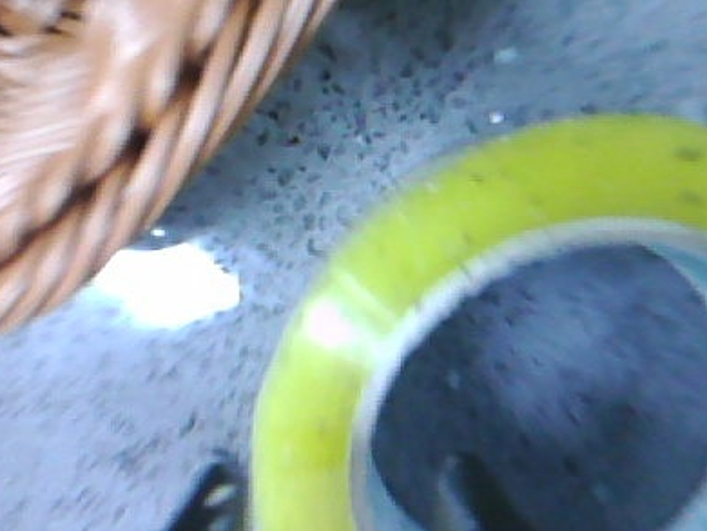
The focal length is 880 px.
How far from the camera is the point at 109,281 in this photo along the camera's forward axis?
180mm

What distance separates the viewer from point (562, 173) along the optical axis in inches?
5.14

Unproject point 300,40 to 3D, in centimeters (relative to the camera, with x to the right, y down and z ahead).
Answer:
(-0.7, -2.9, 11.4)

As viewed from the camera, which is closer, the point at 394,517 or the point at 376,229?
the point at 376,229

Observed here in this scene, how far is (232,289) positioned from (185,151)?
7.0 centimetres

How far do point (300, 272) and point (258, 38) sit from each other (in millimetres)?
76

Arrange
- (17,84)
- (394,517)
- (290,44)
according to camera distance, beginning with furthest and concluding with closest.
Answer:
(394,517), (17,84), (290,44)

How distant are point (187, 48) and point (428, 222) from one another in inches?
1.69

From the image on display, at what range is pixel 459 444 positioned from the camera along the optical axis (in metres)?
0.184

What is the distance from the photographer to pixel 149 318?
0.181 metres

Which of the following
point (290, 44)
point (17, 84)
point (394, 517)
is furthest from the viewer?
point (394, 517)

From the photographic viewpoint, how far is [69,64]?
0.149 m

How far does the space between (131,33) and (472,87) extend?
0.073 metres

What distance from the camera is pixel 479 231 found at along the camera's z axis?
0.130 metres

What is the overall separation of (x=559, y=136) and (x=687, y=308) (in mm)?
68

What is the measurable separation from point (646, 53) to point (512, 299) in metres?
0.054

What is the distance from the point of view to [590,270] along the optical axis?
0.591ft

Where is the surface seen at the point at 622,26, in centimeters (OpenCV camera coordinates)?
(5.2, -4.6, 17.4)

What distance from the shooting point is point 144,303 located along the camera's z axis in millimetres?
180

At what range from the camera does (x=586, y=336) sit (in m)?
0.182

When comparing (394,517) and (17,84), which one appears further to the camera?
(394,517)

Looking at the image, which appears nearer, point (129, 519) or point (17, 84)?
point (17, 84)

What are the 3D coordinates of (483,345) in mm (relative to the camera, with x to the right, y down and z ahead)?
(26, 16, 182)
